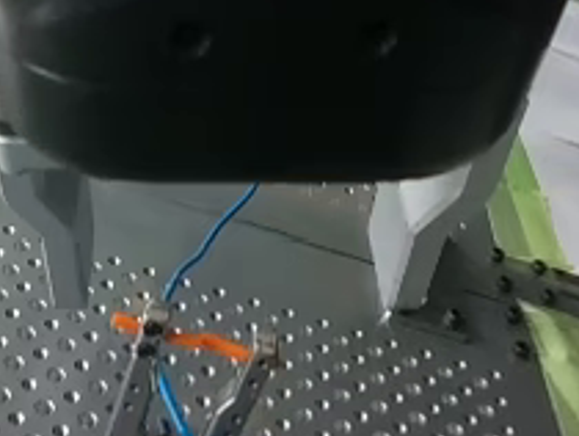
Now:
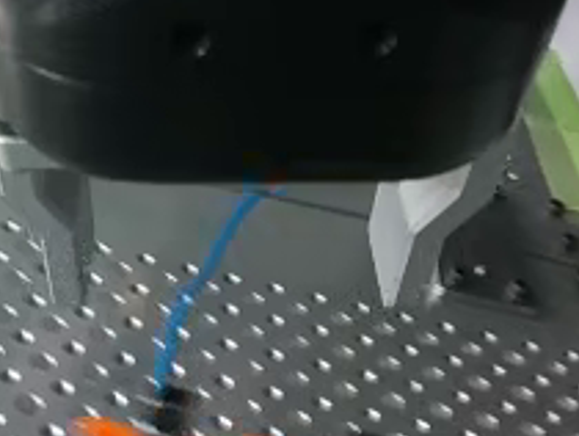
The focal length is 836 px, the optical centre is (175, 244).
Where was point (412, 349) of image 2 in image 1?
[361, 358]
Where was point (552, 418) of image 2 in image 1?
[473, 421]
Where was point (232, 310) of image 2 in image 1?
[219, 317]
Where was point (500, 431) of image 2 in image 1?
[428, 427]
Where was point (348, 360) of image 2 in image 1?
[309, 362]
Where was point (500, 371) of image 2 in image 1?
[432, 381]
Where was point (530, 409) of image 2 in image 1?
[454, 411]
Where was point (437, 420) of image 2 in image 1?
[375, 413]
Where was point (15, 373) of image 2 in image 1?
[42, 351]
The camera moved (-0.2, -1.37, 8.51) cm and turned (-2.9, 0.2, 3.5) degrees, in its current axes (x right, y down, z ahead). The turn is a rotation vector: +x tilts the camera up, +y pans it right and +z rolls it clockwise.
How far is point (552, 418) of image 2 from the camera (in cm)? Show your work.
Match in image 1: (473, 421)
Lens distortion: small
Corrected for the turn = (473, 421) rotated by (2.9, -0.2, -3.5) degrees = (476, 359)
Parallax in x = 476 - 552 = -76 px
Pixels from centre = 476 - 175 = 301 px
Depth = (focal length * move right - pixels from centre * move ahead) / parallax = (836 * (-0.2) - 301 * 8.51) / (-76) = (-167.2 - 2561.51) / (-76) = -2728.71 / (-76) = 35.9 cm
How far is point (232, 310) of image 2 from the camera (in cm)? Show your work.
Match in image 1: (219, 317)
Lens distortion: small
Corrected for the turn = (219, 317) rotated by (2.9, -0.2, -3.5) degrees = (219, 272)
Parallax in y = 272 - 310 = -38 px
Pixels from centre = 272 - 244 = 28 px
Depth = (focal length * move down - pixels from centre * move ahead) / parallax = (836 * (-1.37) - 28 * 8.51) / (-38) = (-1145.32 - 238.28) / (-38) = -1383.6 / (-38) = 36.4 cm
